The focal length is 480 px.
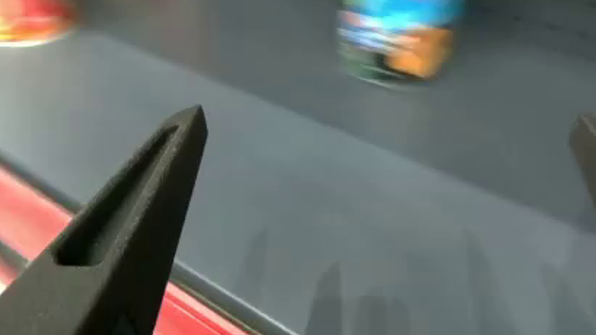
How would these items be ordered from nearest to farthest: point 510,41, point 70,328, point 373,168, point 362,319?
point 70,328
point 362,319
point 373,168
point 510,41

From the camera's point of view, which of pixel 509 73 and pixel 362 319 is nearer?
pixel 362 319

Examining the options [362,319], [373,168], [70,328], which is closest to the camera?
[70,328]

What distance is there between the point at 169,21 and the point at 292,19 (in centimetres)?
10.5

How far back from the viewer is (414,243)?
0.815ft

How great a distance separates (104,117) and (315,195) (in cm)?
16.2

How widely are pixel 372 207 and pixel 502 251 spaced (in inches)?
2.86

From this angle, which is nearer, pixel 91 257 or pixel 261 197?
pixel 91 257

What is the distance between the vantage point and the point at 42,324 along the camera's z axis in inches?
2.84

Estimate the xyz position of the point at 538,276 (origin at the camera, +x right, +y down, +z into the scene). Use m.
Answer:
(0.121, 0.055, 0.230)

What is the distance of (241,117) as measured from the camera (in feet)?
1.075

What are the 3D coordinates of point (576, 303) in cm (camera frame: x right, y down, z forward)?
(13.4, 6.6, 21.8)

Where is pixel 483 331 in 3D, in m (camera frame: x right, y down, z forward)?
(0.085, 0.076, 0.215)

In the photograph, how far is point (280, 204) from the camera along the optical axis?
0.903 ft

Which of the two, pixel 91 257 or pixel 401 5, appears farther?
pixel 401 5

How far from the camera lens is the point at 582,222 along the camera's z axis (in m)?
0.247

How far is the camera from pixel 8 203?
0.302 m

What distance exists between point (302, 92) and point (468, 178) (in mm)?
131

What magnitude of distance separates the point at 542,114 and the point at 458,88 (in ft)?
0.197

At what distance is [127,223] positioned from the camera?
0.289ft

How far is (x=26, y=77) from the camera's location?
37.6 centimetres

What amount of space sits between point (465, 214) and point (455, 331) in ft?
0.219

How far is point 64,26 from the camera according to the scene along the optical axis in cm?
41.4
